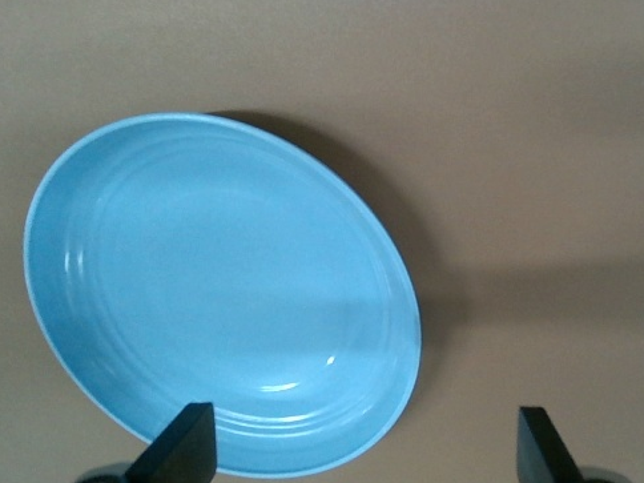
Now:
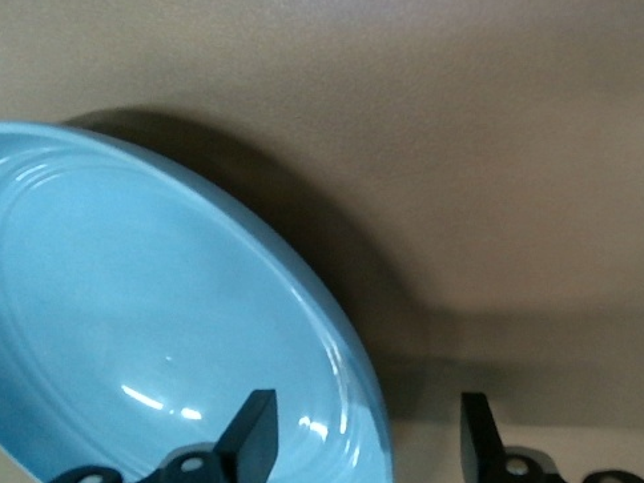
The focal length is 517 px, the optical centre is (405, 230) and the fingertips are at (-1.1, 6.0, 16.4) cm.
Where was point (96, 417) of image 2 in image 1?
[159, 364]
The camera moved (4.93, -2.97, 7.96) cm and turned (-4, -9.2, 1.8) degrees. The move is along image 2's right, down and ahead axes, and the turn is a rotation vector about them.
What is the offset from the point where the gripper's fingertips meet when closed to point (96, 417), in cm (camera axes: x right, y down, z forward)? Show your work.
Same point in image 1: (159, 364)
Lens distortion: small
Without the rotation = (159, 364) rotated by (4, 9.2, -1.8) degrees = (261, 325)
Shift in x = 261 − 96 = 165 px
Pixels from centre = 261 − 405 = -144 px
Depth = (focal length × move right − pixels from centre × move ahead) / shift = (517 × 4.93 − (-144) × 7.96) / 165 = (2548.81 − (-1146.24)) / 165 = 3695.05 / 165 = 22.4 cm
Right of the camera ≈ -13.6 cm
Down from the camera ≈ 8.2 cm
Offset = (right, down, depth) − fingertips = (-13.6, 8.2, 22.4) − (-1.1, 6.0, 16.4) = (-12.5, 2.2, 6.0) cm
If I closed now, would that point be between the fingertips? no
